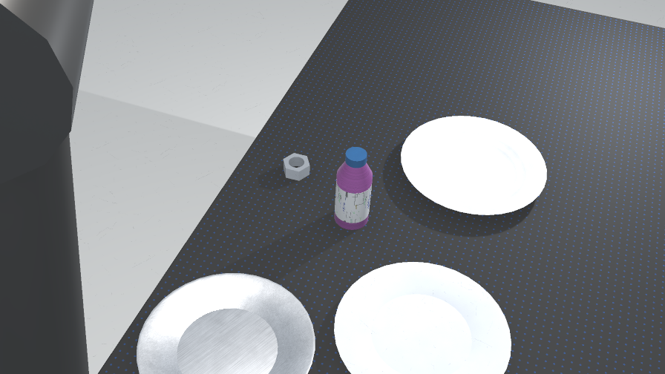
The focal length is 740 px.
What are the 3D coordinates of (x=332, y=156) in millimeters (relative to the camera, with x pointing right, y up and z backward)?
(-1, 49, -1212)

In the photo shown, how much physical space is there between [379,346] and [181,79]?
74.86 inches

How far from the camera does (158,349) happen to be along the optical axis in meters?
0.927

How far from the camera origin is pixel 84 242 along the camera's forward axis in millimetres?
2099

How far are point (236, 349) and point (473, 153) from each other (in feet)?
1.724

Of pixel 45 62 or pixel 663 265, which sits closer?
pixel 45 62

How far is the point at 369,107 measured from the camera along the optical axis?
1309 mm

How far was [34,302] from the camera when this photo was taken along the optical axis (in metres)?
0.399

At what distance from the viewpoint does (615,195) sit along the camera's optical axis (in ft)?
3.846

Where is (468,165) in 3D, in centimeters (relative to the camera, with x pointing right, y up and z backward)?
(22.2, 3.6, -120.4)

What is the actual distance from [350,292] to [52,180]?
0.679 metres

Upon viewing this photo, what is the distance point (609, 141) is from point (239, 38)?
6.100 ft

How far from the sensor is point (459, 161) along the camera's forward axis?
1.210 meters

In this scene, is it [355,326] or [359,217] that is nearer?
[355,326]

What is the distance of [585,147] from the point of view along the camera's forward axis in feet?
4.111

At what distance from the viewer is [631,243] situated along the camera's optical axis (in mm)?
1101

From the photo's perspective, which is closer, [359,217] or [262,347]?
[262,347]
